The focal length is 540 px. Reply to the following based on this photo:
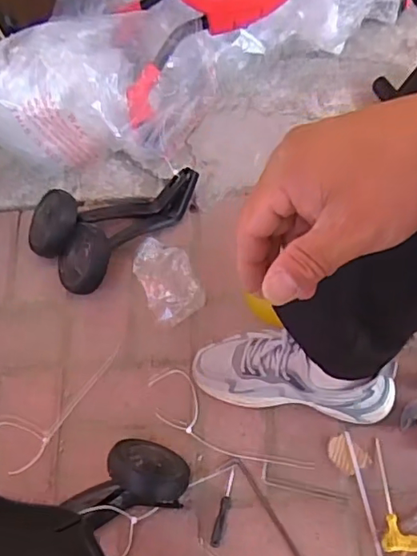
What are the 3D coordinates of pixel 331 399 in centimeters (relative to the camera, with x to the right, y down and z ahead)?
(16.1, 16.1, 69.5)

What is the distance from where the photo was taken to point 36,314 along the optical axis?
841 millimetres

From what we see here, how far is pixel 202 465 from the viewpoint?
0.721m

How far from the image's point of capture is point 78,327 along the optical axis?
2.768 feet

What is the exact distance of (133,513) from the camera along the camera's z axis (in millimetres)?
681

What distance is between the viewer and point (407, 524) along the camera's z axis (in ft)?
2.167

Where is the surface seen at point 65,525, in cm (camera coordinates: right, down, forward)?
(-4.5, 7.7, 15.9)

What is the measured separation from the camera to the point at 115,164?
3.228ft

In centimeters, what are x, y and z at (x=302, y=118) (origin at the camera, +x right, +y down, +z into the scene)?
(17.2, -28.4, 106.1)

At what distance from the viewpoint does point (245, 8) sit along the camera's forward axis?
0.892 metres

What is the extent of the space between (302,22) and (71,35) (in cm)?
40.0

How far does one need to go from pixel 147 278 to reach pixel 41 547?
26.91 inches

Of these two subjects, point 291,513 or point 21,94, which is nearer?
point 291,513

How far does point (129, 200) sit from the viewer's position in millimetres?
951

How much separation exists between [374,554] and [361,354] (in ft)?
0.876

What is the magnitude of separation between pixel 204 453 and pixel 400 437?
272 mm

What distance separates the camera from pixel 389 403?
0.714 metres

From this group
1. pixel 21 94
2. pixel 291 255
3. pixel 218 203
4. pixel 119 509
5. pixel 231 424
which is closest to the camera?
pixel 291 255

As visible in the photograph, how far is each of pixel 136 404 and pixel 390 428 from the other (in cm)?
36.0

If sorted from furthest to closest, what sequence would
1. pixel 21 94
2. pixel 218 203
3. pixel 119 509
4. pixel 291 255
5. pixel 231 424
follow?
1. pixel 218 203
2. pixel 21 94
3. pixel 231 424
4. pixel 119 509
5. pixel 291 255

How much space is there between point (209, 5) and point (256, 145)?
0.247 meters

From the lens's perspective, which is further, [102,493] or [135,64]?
[135,64]
